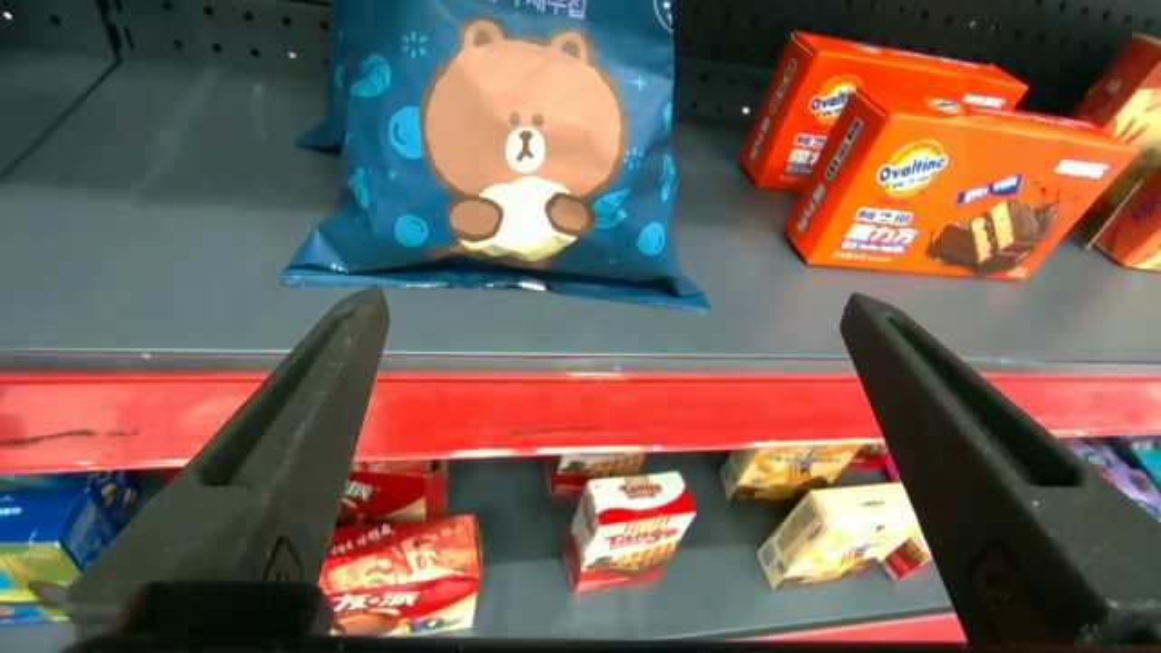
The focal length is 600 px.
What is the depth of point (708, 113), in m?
0.523
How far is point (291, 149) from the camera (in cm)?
36.9
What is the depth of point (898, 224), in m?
0.368
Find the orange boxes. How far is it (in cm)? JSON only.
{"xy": [960, 173], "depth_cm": 34.7}
